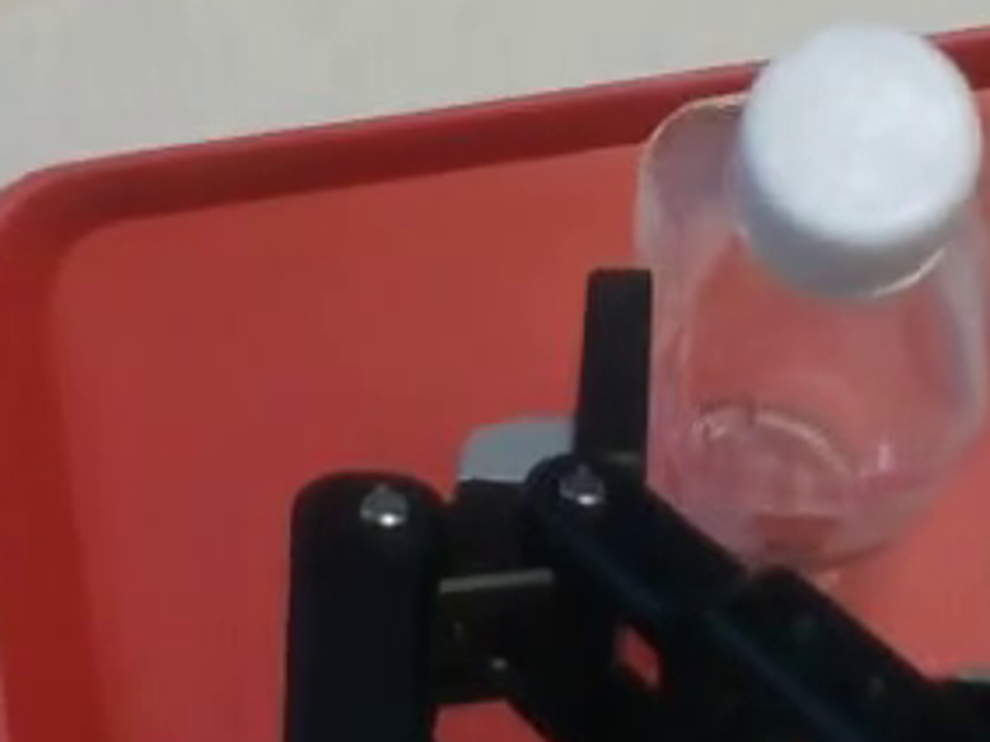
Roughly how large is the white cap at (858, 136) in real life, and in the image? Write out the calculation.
Actual size ≈ 3.5 cm
Edges: (858, 26), (858, 295)
Apparent size = 295 − 26 = 269 px
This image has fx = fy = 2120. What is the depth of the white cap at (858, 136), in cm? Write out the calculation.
Depth = focal length × actual size / apparent size = 2120 × 3.5 / 269 = 27.6 cm
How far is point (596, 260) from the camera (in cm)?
50.9
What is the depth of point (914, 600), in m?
0.50
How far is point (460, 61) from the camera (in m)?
0.52
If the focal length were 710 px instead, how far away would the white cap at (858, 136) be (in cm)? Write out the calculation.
Depth = focal length × actual size / apparent size = 710 × 3.5 / 269 = 9.2 cm
